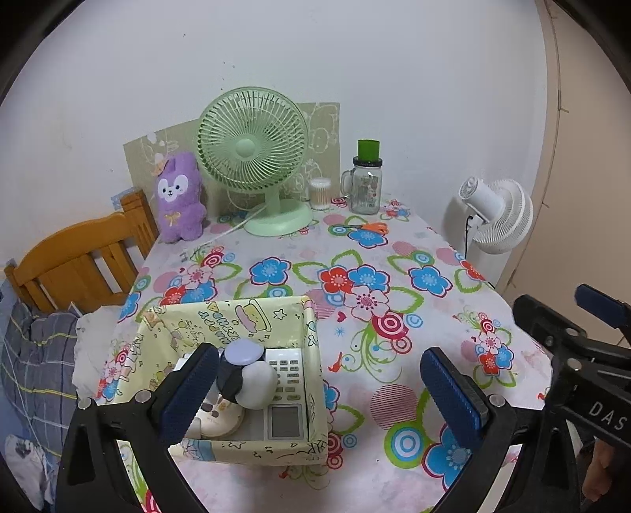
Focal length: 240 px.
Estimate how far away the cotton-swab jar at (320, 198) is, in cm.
64.0
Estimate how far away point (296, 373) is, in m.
0.252
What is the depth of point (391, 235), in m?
0.517
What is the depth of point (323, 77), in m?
0.467
